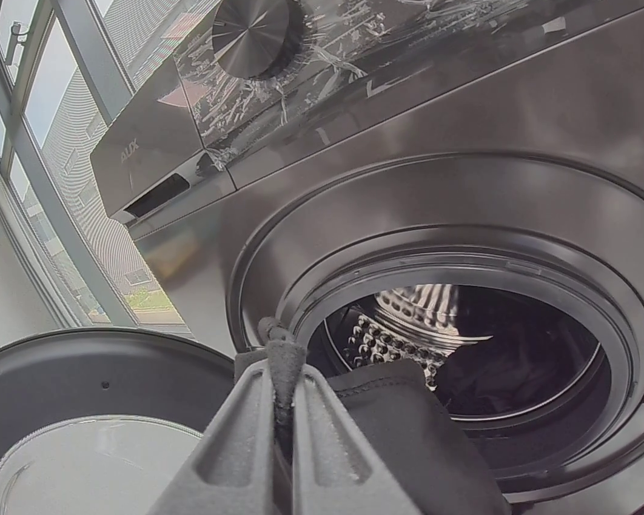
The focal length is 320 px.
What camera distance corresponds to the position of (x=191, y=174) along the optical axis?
0.229 m

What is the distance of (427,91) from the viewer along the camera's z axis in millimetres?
140

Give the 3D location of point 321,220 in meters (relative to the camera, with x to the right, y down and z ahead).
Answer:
(0.000, -0.025, 0.219)

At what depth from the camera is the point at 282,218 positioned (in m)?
0.228

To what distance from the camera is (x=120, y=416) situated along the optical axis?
0.258 metres

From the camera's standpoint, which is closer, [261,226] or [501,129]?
[501,129]

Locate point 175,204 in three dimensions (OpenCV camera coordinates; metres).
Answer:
(-0.132, -0.046, 0.263)

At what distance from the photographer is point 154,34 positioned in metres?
0.895

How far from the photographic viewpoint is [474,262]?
0.630ft

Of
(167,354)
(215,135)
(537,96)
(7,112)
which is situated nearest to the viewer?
(537,96)

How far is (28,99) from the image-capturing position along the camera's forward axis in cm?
141.8

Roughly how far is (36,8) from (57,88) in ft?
1.608

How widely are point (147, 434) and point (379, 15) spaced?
15.27 inches

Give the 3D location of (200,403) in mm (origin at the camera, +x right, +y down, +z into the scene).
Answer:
(-119, 154, 301)

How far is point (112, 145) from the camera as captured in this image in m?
0.267

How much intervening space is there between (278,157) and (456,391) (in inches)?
16.03

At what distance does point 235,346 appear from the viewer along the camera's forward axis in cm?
35.9

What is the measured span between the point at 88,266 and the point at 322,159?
8.226 feet

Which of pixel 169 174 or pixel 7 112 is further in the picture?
pixel 7 112

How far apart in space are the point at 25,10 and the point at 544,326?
2617 millimetres

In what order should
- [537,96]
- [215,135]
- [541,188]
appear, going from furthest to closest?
1. [215,135]
2. [541,188]
3. [537,96]

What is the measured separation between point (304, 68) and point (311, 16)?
29mm

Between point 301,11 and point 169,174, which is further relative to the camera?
point 169,174
